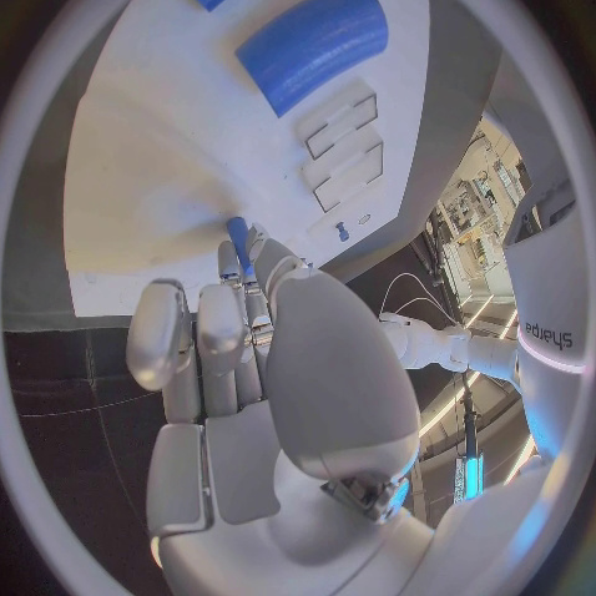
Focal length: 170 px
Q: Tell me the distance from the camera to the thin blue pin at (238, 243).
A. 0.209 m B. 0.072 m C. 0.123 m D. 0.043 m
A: C
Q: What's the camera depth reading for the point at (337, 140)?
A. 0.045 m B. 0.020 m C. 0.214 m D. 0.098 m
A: D
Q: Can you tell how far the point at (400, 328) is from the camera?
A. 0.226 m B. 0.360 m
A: B
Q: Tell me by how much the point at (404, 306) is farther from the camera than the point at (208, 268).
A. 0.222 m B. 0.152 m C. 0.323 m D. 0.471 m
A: D
